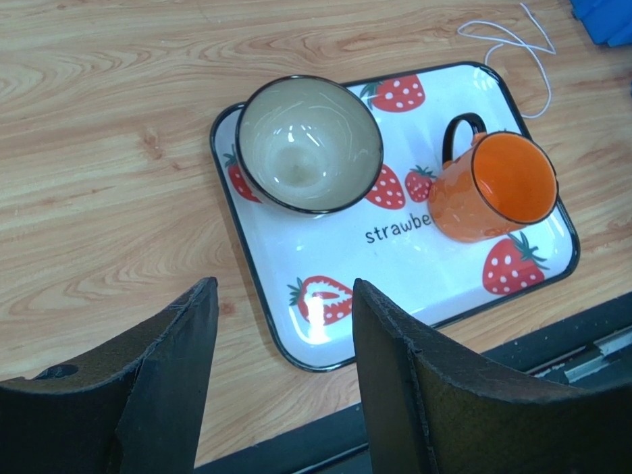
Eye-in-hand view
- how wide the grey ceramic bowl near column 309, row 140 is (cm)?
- It measures about 13.0 cm.
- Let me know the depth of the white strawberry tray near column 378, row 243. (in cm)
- About 43.6 cm from the camera.
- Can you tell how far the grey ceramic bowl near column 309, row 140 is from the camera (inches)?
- 16.9 in.
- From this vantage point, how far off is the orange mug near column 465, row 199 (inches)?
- Roughly 15.5 in from the viewpoint.
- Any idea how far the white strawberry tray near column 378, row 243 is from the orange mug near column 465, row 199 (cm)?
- Somewhere around 9.1 cm.
